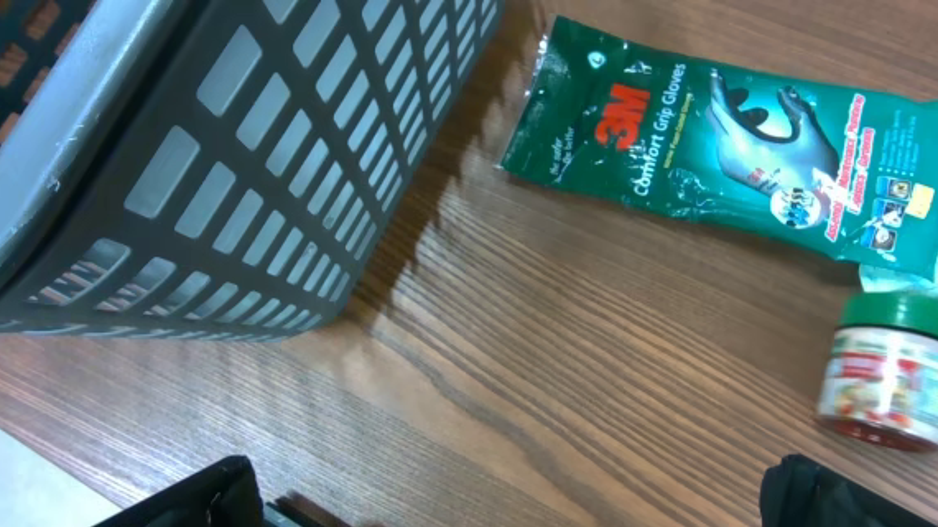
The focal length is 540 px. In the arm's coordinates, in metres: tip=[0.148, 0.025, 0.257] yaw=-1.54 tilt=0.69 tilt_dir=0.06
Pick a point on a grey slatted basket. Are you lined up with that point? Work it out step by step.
Grey slatted basket: pixel (198, 231)
Where the gripper would land if lowered straight down: (526, 442)
Offset right in the picture: about -0.111 m
Offset up in the picture: about 0.074 m
Picture right, in the arm's axes = (cos(yaw), sin(yaw)) = (cos(-1.54), sin(-1.54)) = (0.031, -1.000)
Picture up, in the arm's axes = (-sin(yaw), cos(yaw)) = (1.000, 0.031)
Move = offset right * picture right + offset up * picture up = -0.111 * (0.031, -1.000) + 0.074 * (1.000, 0.031) = (0.071, 0.113) m
New position = tip + move = (0.148, 0.025) + (0.071, 0.113) = (0.219, 0.138) m
Length of the move = sqrt(0.071^2 + 0.113^2) = 0.133 m
Lined up (within 0.02 m)? 0.133 >= 0.02, so no
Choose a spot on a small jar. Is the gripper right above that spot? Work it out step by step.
Small jar: pixel (900, 338)
Where the gripper would land if lowered straight down: (526, 442)
Offset right in the picture: about 0.217 m
Offset up in the picture: about 0.060 m
Picture right, in the arm's axes = (cos(yaw), sin(yaw)) = (cos(-1.54), sin(-1.54)) = (0.031, -1.000)
Picture up, in the arm's axes = (-sin(yaw), cos(yaw)) = (1.000, 0.031)
Move = offset right * picture right + offset up * picture up = 0.217 * (0.031, -1.000) + 0.060 * (1.000, 0.031) = (0.067, -0.215) m
New position = tip + move = (0.148, 0.025) + (0.067, -0.215) = (0.215, -0.190) m
Length of the move = sqrt(0.067^2 + (-0.215)^2) = 0.225 m
Lined up (within 0.02 m)? 0.225 >= 0.02, so no
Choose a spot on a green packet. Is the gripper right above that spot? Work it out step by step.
Green packet: pixel (802, 162)
Where the gripper would land if lowered straight down: (526, 442)
Offset right in the picture: about 0.191 m
Offset up in the picture: about 0.188 m
Picture right, in the arm's axes = (cos(yaw), sin(yaw)) = (cos(-1.54), sin(-1.54)) = (0.031, -1.000)
Picture up, in the arm's axes = (-sin(yaw), cos(yaw)) = (1.000, 0.031)
Move = offset right * picture right + offset up * picture up = 0.191 * (0.031, -1.000) + 0.188 * (1.000, 0.031) = (0.194, -0.185) m
New position = tip + move = (0.148, 0.025) + (0.194, -0.185) = (0.342, -0.160) m
Length of the move = sqrt(0.194^2 + (-0.185)^2) = 0.268 m
Lined up (within 0.02 m)? 0.268 >= 0.02, so no
